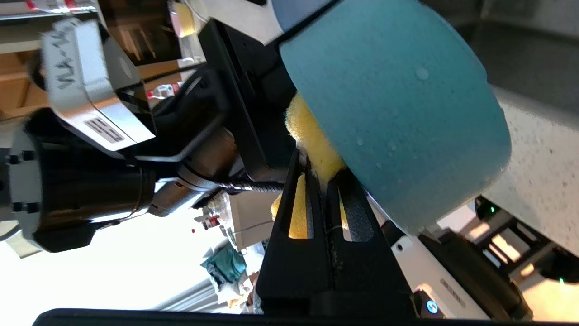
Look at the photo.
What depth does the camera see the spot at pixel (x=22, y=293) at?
3.018 m.
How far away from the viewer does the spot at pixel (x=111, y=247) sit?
3.320 m.
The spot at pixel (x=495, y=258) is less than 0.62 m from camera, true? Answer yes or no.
No.
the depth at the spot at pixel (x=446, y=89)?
0.091 m.
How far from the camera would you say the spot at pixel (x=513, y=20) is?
0.404 m.
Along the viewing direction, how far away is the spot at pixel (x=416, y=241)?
0.450 m.
